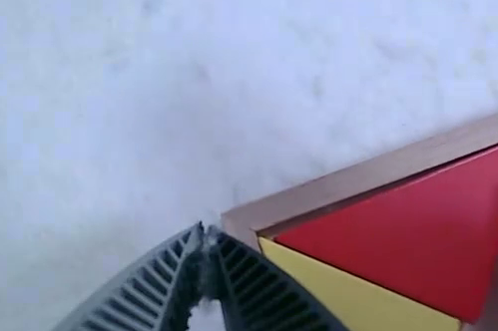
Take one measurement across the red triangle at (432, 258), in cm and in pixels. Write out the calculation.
True span ≈ 4.1 cm
Opposite edges: (403, 185), (455, 316)
Apparent span = √((455 - 403)² + (316 - 185)²) = 141 px
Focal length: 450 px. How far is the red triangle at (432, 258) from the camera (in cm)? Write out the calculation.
Distance = focal length × true span / apparent span = 450 × 4.1 / 141 = 13.1 cm
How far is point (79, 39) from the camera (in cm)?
16.3
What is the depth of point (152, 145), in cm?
15.5
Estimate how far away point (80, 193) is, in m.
0.154
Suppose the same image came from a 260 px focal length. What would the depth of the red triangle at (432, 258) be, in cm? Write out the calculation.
Distance = focal length × true span / apparent span = 260 × 4.1 / 141 = 7.6 cm
